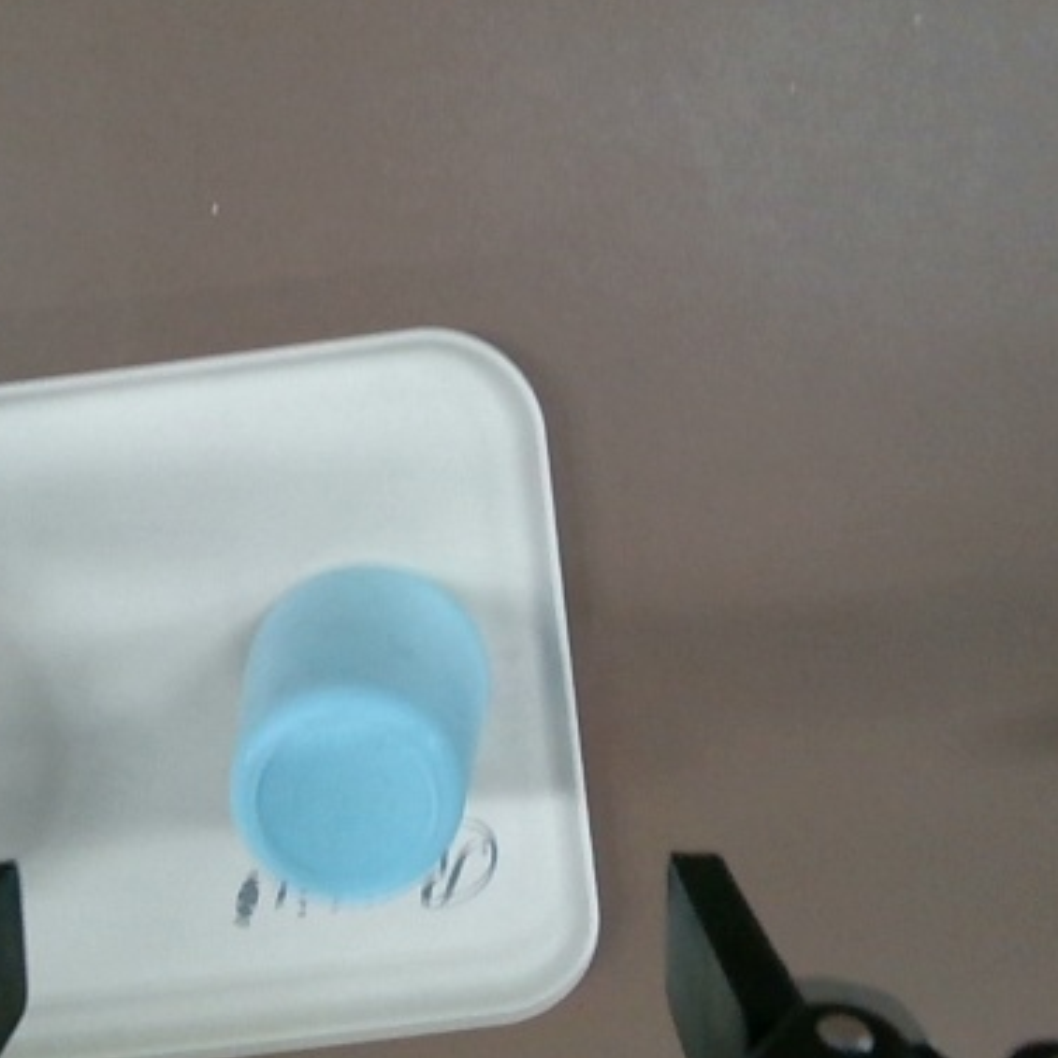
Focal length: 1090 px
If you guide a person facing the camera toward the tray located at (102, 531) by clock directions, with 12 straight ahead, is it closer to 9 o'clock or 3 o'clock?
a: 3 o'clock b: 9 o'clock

a

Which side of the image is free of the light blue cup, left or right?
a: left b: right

b

